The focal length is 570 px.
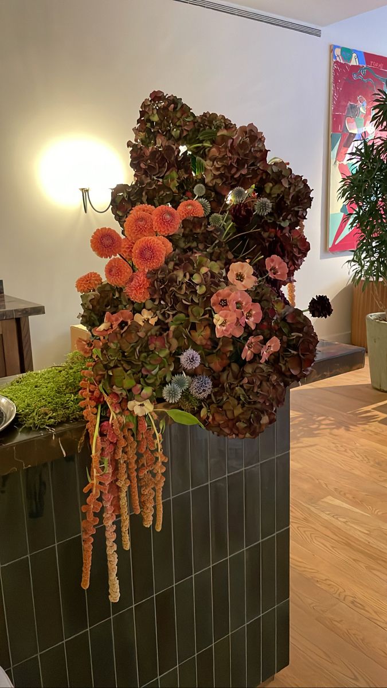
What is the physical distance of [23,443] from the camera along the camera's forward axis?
41.2 inches

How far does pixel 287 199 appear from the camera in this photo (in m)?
1.06

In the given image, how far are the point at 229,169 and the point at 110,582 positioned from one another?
0.81 metres

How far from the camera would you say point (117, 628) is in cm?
135

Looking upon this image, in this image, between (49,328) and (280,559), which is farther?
(49,328)

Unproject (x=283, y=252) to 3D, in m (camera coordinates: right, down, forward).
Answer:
(0.17, -0.17, 1.09)

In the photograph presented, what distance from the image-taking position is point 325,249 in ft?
18.2

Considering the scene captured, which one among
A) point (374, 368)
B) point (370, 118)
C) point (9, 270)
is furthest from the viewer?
point (370, 118)

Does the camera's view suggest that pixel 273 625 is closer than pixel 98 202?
Yes

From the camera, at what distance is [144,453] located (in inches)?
42.8

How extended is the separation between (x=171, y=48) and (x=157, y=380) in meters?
3.87

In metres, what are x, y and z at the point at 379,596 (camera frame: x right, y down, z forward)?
(0.67, 0.92, 2.08)

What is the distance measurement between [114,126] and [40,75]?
60 centimetres

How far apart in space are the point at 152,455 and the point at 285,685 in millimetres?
1002

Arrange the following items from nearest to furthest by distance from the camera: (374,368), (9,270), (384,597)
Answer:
(384,597), (9,270), (374,368)

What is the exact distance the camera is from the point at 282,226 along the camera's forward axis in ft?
3.54

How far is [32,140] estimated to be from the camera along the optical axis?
368 cm

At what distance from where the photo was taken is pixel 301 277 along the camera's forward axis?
212 inches

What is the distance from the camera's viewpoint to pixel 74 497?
1.22m

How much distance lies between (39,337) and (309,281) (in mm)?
2701

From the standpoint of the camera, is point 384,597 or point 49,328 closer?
point 384,597

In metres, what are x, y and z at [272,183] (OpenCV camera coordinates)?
(0.15, -0.30, 1.06)

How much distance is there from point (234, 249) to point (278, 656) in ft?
4.17
